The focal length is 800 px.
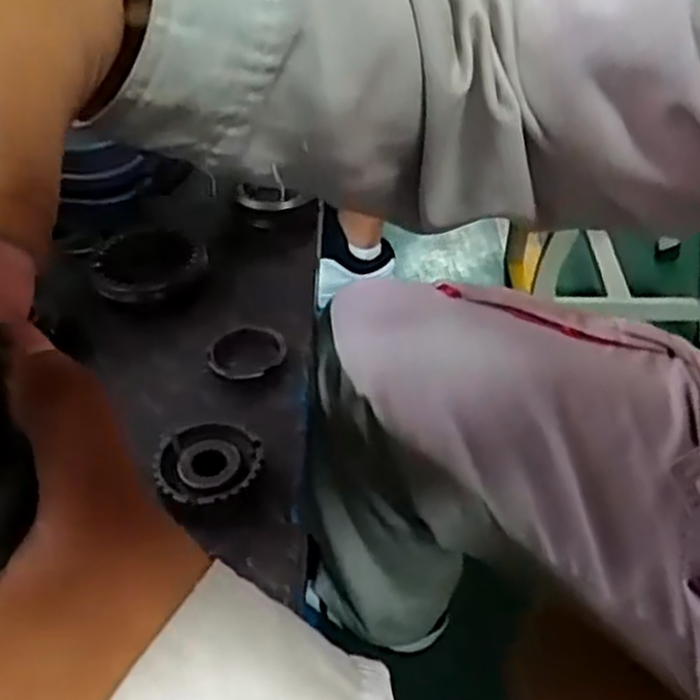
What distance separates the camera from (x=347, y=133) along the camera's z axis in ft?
1.05

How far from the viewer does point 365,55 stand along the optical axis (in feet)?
0.99

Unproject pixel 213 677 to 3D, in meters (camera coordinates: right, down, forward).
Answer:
(-0.032, 0.076, 0.185)

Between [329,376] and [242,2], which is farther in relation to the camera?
[329,376]

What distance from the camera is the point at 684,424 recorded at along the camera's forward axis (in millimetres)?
533

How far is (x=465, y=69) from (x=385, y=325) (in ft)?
0.74

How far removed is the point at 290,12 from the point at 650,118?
15.4 cm

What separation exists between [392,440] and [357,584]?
0.881ft

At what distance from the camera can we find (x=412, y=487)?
0.55 meters

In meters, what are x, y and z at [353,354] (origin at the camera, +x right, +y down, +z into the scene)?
(0.002, 0.003, 0.519)

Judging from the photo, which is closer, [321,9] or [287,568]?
[321,9]

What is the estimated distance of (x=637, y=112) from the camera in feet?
1.06

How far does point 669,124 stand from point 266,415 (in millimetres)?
262

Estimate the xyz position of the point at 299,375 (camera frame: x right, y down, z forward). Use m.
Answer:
(-0.031, 0.016, 0.486)

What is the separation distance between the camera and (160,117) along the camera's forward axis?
0.845 ft

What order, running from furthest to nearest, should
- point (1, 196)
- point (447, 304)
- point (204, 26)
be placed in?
point (447, 304)
point (204, 26)
point (1, 196)

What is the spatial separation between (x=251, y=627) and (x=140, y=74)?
162 mm

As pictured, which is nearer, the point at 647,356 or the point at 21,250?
the point at 21,250

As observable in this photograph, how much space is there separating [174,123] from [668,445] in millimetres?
407

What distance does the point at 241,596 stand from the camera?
0.20 metres

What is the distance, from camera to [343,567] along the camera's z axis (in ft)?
2.43

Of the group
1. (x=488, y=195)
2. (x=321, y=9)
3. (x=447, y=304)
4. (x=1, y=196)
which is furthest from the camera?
(x=447, y=304)

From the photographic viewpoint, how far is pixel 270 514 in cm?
40.7
